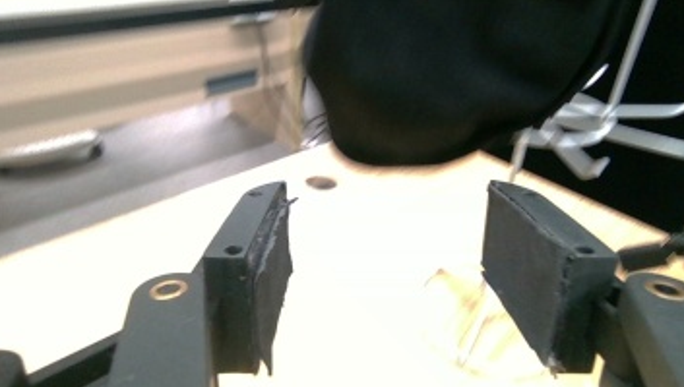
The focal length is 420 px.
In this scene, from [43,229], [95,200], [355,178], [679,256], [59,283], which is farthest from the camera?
[95,200]

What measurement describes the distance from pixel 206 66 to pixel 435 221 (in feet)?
3.81

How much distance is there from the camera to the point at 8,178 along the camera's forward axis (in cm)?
152.2

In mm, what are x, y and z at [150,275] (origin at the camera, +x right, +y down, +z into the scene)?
(-191, 82, 416)

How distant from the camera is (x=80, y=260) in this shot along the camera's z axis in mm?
432

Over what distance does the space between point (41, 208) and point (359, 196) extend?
1.35 metres

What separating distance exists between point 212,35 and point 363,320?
1.25m

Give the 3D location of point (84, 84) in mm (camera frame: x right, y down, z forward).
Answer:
(-747, -318, 1202)

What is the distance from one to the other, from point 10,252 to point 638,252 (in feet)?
5.01

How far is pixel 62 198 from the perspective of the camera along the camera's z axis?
1.46m

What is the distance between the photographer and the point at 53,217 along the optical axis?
4.511ft

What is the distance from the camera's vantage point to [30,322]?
36.5 cm

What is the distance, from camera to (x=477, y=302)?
400mm

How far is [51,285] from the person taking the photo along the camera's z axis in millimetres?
402

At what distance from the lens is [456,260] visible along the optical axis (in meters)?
0.45

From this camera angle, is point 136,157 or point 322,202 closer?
point 322,202

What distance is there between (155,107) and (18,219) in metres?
0.58

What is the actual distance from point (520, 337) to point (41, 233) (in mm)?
1455

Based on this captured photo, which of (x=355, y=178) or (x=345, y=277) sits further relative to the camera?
(x=355, y=178)

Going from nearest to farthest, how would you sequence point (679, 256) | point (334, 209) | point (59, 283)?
point (679, 256)
point (59, 283)
point (334, 209)

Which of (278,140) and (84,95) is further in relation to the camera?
(278,140)

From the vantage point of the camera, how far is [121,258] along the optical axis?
0.44 meters

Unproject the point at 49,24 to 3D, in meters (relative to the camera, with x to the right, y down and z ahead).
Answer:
(-0.606, -0.352, 0.856)
